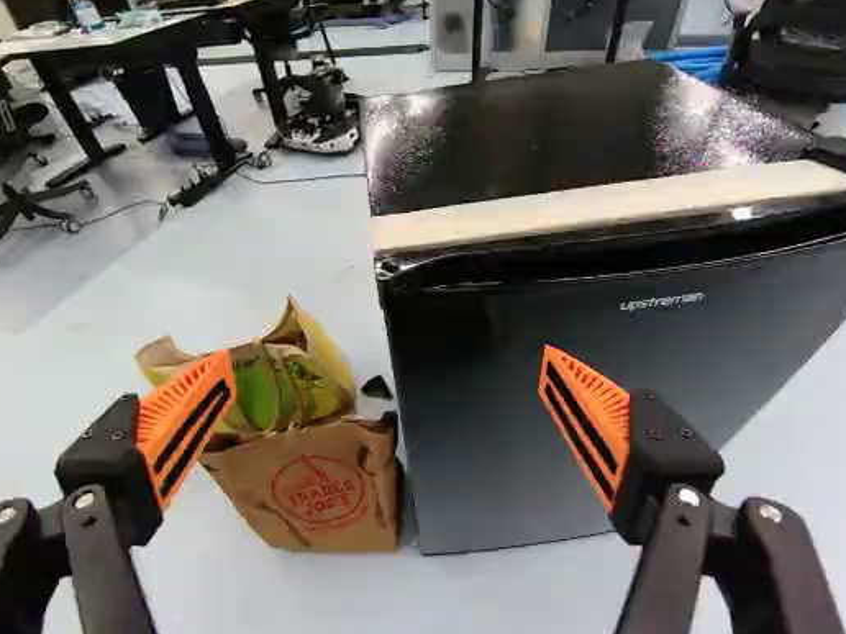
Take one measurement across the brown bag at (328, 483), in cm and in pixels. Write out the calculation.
Actual size ≈ 32.8 cm
Edges: (221, 486), (396, 482)
Size in the image = √((396 − 221)² + (486 − 482)²) = 175 px
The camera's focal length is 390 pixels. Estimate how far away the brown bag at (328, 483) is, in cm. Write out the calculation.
Distance = focal length × actual size ÷ size in the image = 390 × 32.8 ÷ 175 = 73.1 cm
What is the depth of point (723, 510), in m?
0.105
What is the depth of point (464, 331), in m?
0.335
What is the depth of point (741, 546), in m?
0.098
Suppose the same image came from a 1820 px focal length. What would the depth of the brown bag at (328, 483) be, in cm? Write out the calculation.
Distance = focal length × actual size ÷ size in the image = 1820 × 32.8 ÷ 175 = 341.1 cm
